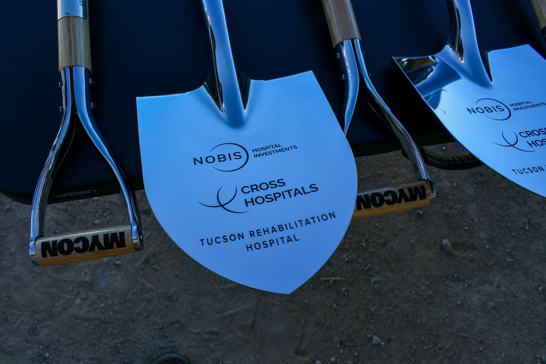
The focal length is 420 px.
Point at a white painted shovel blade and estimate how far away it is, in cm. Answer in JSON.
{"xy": [250, 180], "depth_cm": 45.0}
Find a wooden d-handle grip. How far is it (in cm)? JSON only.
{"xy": [84, 245], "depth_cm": 42.7}
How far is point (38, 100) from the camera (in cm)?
52.1
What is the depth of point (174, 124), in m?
0.486
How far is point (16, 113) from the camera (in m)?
0.514
